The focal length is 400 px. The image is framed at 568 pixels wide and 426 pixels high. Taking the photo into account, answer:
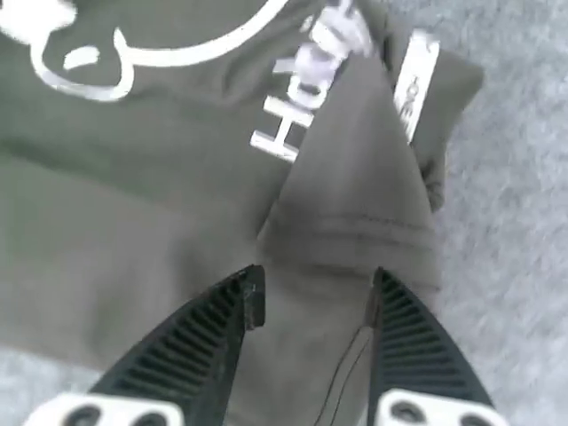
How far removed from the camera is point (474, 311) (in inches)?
7.04

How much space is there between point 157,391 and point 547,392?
0.195 meters

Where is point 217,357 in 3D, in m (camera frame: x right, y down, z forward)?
(-0.017, 0.033, 0.093)

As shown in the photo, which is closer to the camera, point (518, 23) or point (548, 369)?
point (518, 23)

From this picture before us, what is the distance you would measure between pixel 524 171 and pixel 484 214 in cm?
2.3

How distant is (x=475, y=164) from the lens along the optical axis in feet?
0.534

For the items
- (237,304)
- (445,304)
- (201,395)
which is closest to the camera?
(201,395)

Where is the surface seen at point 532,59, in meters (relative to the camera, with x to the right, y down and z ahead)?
(0.092, -0.059, 0.155)

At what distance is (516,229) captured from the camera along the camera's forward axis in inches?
6.74

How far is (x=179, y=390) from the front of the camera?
81mm

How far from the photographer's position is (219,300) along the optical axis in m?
0.112

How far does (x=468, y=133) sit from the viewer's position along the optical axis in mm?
160

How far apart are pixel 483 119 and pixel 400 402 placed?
4.92 inches

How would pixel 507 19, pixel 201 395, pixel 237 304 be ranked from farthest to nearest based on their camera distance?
pixel 507 19, pixel 237 304, pixel 201 395

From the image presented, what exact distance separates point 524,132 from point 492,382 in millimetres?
115

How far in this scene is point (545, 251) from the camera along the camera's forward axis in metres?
0.175

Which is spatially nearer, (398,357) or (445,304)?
(398,357)

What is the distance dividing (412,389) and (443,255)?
100 mm

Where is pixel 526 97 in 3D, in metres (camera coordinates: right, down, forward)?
(0.092, -0.046, 0.158)

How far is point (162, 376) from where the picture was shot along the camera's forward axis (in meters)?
0.082

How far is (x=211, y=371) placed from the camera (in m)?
0.088

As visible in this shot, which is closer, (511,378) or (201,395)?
(201,395)

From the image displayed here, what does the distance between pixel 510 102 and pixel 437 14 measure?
1.77 inches
